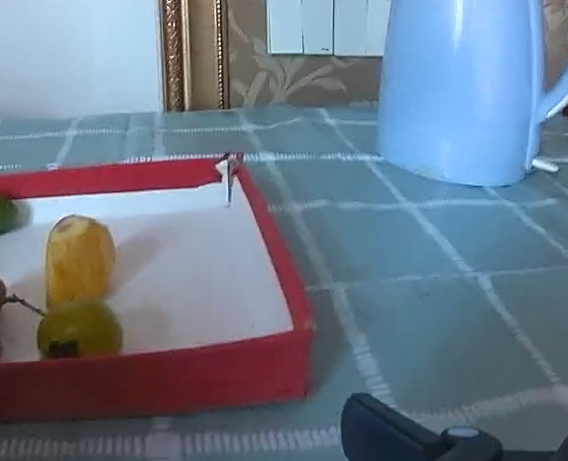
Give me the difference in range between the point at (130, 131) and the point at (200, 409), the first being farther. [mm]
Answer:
Relative to the point at (200, 409), the point at (130, 131) is further back by 349 millimetres.
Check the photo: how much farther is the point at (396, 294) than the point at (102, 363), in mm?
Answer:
Taking the point at (102, 363) as the reference, the point at (396, 294) is farther away by 118 millimetres.
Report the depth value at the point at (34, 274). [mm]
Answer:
From where the picture was taken, the point at (34, 274) is about 290 millimetres away.
